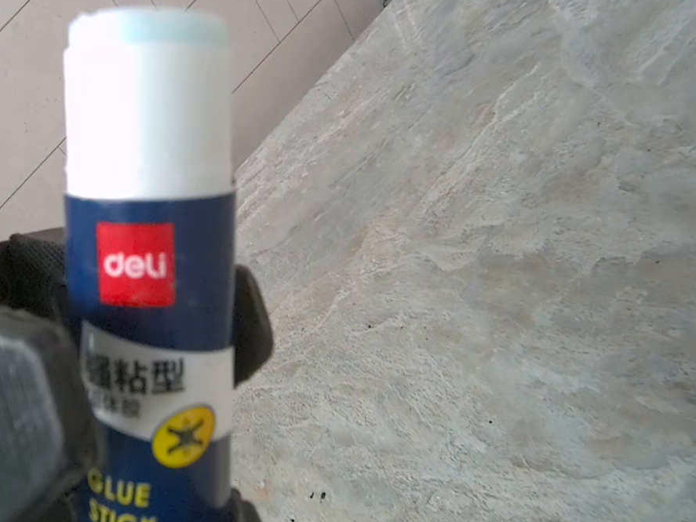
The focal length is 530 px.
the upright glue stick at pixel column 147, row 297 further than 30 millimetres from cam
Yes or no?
Yes
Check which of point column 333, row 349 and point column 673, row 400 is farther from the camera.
Point column 333, row 349
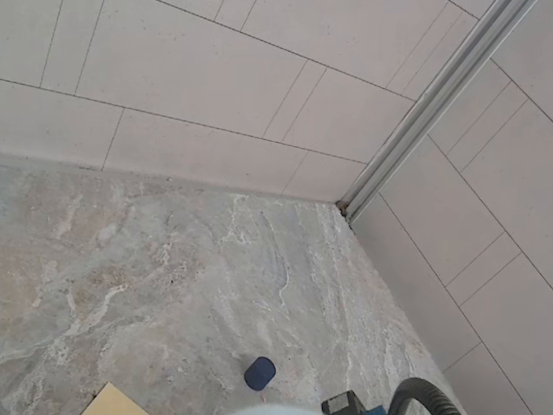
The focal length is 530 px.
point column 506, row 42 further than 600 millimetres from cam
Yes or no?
Yes
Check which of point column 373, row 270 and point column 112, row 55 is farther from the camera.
Point column 373, row 270
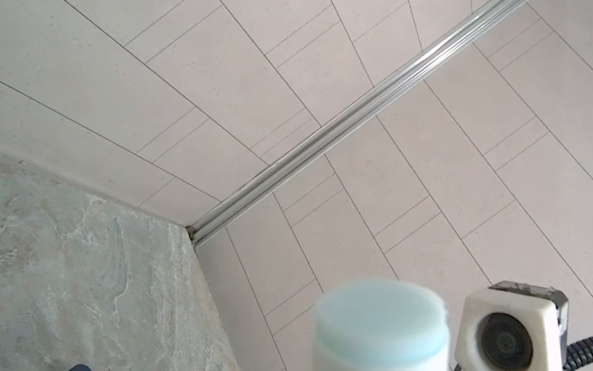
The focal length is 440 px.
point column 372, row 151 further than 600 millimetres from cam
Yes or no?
Yes
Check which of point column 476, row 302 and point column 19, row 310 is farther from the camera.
Point column 19, row 310
